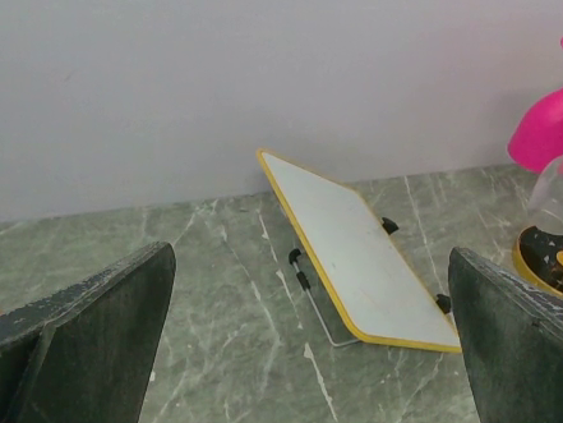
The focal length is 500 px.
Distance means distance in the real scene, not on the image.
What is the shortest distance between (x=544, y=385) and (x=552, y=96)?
2.103ft

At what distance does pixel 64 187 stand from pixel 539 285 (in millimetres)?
668

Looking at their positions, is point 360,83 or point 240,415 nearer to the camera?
point 240,415

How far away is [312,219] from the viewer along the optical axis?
581mm

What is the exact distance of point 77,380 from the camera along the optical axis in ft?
0.32

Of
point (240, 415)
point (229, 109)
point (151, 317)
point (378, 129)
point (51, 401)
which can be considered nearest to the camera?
point (51, 401)

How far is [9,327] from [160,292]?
0.171ft

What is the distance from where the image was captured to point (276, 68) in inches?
25.44

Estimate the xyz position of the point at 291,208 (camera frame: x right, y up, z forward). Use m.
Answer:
(0.012, 0.003, 0.569)

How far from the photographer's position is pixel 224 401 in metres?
0.54

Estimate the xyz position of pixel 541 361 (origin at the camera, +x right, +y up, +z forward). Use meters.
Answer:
(0.048, -0.028, 0.090)

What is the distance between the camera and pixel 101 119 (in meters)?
0.63

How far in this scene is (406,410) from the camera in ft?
1.80

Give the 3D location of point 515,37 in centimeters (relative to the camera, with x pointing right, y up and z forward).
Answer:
(34.9, 26.0, 71.4)

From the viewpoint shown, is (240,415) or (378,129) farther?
(378,129)

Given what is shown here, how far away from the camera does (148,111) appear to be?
641 millimetres

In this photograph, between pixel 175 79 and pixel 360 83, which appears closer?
pixel 175 79

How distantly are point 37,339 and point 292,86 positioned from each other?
24.31 inches

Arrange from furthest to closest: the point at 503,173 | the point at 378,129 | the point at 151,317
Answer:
the point at 503,173 > the point at 378,129 > the point at 151,317

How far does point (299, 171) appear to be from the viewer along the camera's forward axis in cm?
67.6

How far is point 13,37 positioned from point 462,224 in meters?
0.66

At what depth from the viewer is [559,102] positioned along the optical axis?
0.61 meters

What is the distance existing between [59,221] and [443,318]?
526 mm
